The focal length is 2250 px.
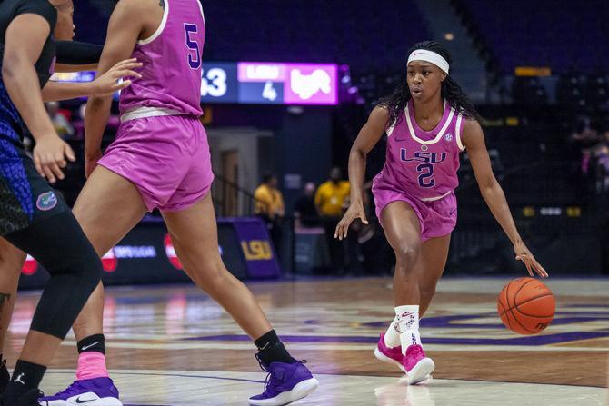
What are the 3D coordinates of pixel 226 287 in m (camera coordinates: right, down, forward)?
(-0.35, 0.39, 10.23)

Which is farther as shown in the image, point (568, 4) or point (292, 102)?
point (568, 4)

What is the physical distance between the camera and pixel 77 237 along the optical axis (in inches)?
339

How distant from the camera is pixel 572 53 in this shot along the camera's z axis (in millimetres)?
48372

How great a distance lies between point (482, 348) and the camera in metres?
15.2

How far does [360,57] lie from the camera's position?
45721 mm

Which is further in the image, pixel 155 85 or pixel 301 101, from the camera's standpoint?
pixel 301 101

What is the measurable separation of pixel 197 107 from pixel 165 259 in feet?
75.2

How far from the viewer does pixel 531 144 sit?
43397 mm

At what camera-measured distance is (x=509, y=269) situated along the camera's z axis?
39793 mm

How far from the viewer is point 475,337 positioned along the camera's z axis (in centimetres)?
1672

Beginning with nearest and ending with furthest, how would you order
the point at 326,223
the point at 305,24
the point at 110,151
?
the point at 110,151
the point at 326,223
the point at 305,24

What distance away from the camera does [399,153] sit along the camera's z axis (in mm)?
13217

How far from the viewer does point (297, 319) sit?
67.7 ft

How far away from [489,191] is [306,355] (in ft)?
6.73

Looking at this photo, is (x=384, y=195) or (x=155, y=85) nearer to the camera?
(x=155, y=85)

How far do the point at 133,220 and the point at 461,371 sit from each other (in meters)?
3.41

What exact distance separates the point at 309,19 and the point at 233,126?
2938 millimetres

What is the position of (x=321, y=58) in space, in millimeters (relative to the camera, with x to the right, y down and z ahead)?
(333, -2862, 44470)

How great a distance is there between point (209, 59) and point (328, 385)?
30403mm

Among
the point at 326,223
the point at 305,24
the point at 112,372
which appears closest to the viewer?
the point at 112,372

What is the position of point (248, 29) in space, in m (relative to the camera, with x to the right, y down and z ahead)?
(-1.12, -3.49, 45.10)

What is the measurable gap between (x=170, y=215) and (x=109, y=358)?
4.40 meters
